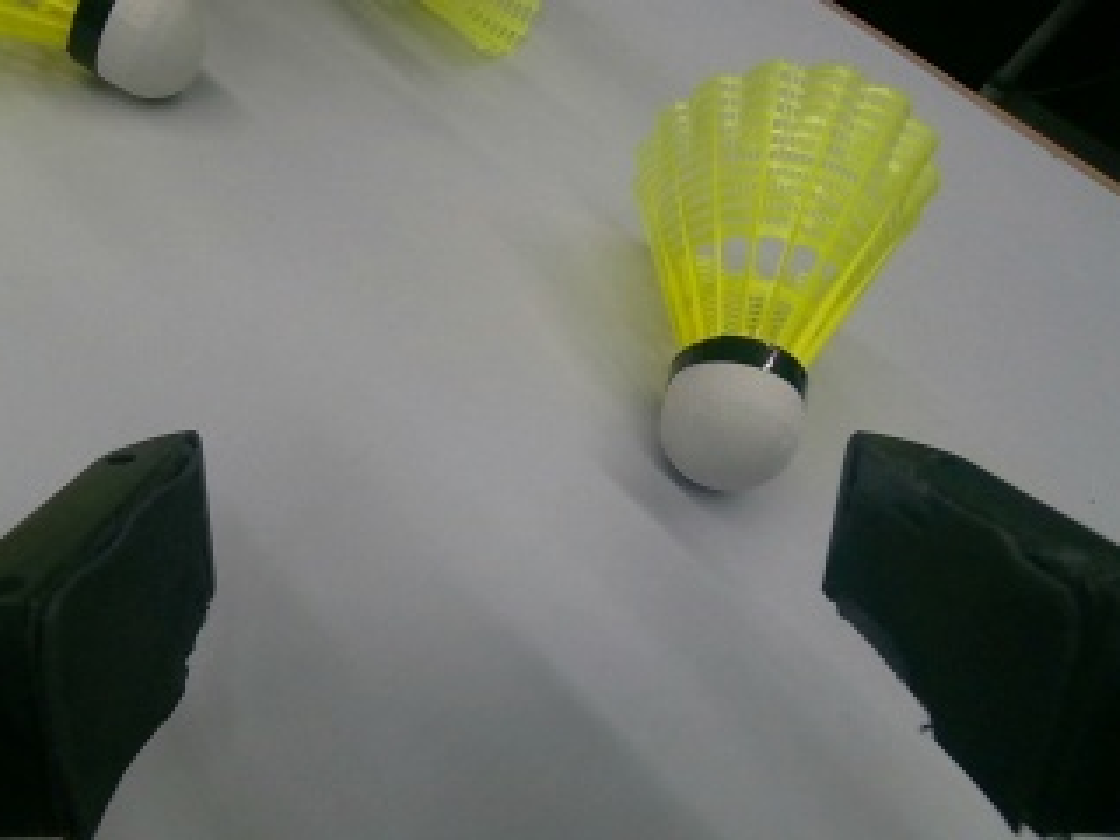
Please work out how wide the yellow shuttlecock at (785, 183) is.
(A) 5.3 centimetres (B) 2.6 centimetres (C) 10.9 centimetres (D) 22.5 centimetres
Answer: (A) 5.3 centimetres
